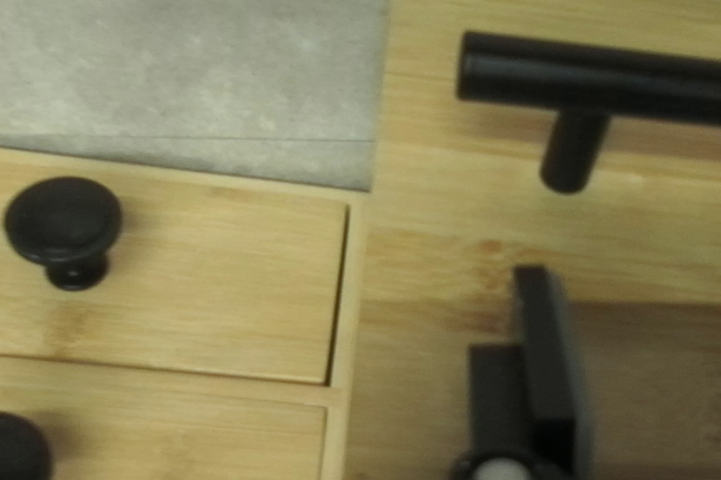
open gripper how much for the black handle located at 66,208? That'd be about 3.1 cm.
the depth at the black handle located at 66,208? Its depth is about 25.7 cm.
